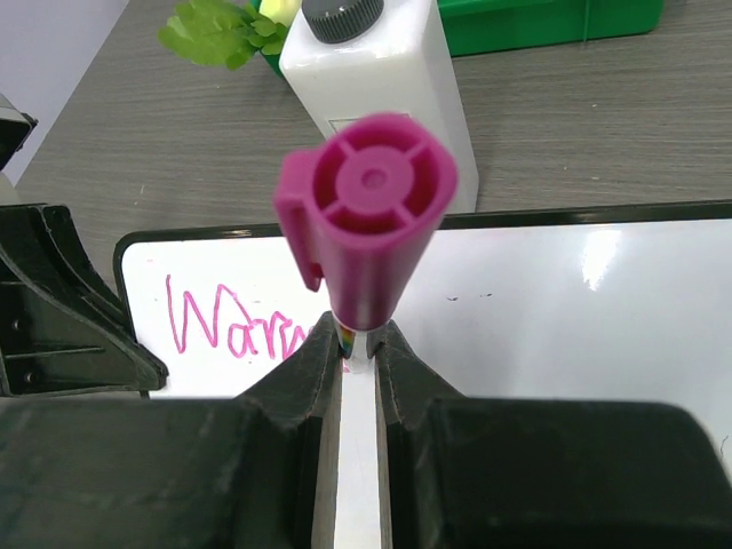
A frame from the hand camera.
Depth to the spot at pixel [461, 261], please. Use a full sentence.

The camera sees the spot at pixel [461, 261] at a depth of 171 millimetres.

Depth to the spot at pixel [684, 220], please. Use a full sentence.

The camera sees the spot at pixel [684, 220] at a depth of 140 millimetres.

Depth to the spot at pixel [193, 169], please. Use a full sentence.

The camera sees the spot at pixel [193, 169] at a depth of 462 millimetres.

Depth to the spot at pixel [683, 336], please. Use a full sentence.

The camera sees the spot at pixel [683, 336] at a depth of 147 millimetres.

Depth to the spot at pixel [645, 501], please. Use a full sentence.

The camera sees the spot at pixel [645, 501] at a depth of 31 millimetres.

